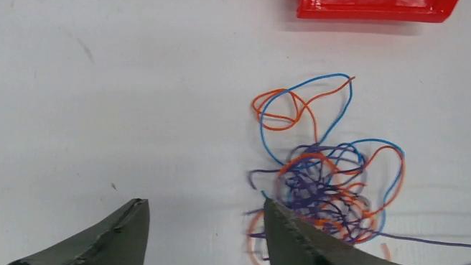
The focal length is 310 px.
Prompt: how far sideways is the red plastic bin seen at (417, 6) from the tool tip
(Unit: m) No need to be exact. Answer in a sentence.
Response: The sideways correction needed to align the end effector with the red plastic bin is 0.16 m to the right.

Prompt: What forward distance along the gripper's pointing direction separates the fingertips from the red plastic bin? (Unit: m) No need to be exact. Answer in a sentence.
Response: The fingertips would come level with the red plastic bin after a forward move of 0.17 m.

